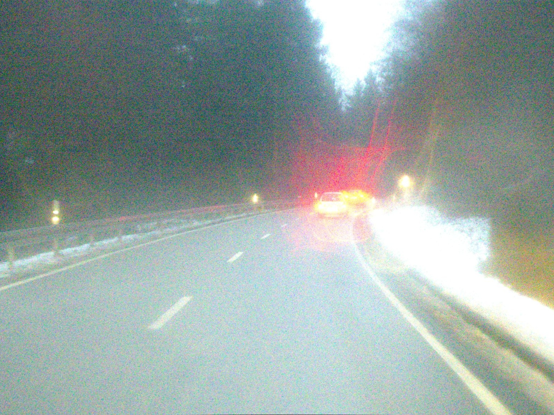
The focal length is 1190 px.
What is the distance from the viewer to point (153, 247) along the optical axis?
3220 centimetres

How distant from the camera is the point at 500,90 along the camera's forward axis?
43553 millimetres

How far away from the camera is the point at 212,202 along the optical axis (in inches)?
3102

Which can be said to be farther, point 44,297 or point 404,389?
point 44,297

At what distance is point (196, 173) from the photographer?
78556 millimetres

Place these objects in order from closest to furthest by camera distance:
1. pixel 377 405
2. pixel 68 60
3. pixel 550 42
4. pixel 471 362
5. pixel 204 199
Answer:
pixel 377 405 → pixel 471 362 → pixel 550 42 → pixel 68 60 → pixel 204 199

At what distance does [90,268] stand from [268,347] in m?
12.7

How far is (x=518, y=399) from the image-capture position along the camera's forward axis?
8896 mm

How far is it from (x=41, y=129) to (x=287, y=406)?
37261 mm

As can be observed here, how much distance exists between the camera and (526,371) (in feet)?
33.8

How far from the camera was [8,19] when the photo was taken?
124 feet

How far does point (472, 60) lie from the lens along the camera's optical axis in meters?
44.5

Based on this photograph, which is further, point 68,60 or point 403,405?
point 68,60

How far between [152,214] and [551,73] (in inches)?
1148

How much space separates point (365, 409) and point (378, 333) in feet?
14.1

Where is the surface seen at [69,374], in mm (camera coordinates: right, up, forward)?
(-1769, -1417, 10141)

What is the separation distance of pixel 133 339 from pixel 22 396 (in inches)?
143

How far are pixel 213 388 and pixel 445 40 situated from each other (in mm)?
54547

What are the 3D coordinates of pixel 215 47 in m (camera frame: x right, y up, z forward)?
(-4.08, 10.48, 78.18)

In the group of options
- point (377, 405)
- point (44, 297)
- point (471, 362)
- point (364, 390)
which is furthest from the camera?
point (44, 297)

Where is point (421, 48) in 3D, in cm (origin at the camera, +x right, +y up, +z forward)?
(770, 841, 6305)

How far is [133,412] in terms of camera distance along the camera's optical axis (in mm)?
8471

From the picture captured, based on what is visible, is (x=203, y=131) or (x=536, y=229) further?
(x=203, y=131)
